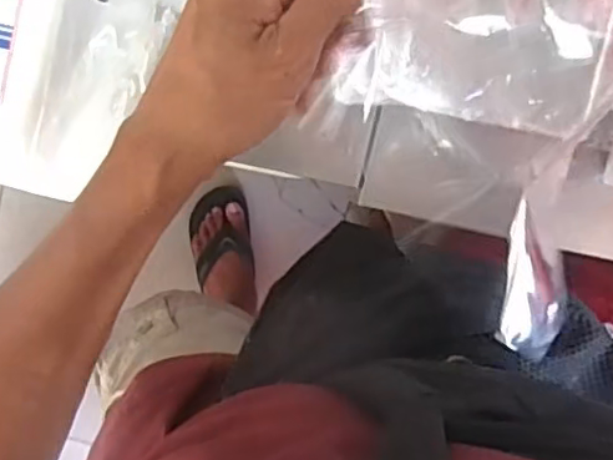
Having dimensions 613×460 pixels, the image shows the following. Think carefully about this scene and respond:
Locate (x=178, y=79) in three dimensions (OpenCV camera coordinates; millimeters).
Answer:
(-55, -65, 298)

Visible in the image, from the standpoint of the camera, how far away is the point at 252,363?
433 millimetres

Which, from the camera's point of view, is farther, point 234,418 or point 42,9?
point 42,9

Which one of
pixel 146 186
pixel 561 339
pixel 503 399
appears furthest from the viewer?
pixel 561 339

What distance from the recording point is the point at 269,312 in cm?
45.3

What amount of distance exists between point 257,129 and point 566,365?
22.1cm

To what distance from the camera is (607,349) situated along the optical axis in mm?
434

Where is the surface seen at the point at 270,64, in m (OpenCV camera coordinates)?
(-0.016, -0.069, 0.295)

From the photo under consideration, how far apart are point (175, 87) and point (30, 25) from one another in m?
0.21

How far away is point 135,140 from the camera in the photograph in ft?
1.00

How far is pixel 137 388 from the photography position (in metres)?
0.46

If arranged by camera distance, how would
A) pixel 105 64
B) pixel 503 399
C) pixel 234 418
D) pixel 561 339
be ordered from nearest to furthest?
pixel 503 399 < pixel 234 418 < pixel 561 339 < pixel 105 64

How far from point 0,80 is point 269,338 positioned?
24.7 centimetres

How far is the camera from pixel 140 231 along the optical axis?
0.30 meters

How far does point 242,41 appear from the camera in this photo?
0.29 m

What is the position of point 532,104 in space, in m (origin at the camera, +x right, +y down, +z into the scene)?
(0.137, -0.081, 0.497)

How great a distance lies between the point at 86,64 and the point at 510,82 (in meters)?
0.28

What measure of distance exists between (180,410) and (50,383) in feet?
0.51

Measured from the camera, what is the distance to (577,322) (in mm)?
423

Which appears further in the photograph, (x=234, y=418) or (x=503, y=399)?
(x=234, y=418)

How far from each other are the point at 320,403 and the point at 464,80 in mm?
255

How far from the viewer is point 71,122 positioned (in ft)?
1.53
